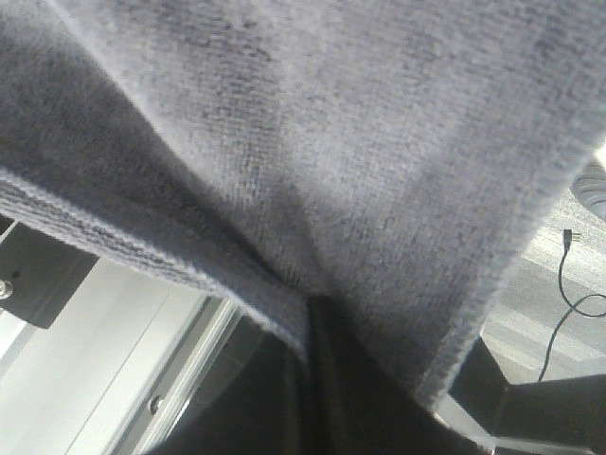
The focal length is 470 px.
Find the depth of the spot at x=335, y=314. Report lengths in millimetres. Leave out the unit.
107
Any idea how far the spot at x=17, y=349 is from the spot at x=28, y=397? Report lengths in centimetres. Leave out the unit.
4.2
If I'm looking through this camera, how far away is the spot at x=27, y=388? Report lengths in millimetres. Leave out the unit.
285
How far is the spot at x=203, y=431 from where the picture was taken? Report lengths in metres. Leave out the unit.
0.065
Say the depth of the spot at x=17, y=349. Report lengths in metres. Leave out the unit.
0.268
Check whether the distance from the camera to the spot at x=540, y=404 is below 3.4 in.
no
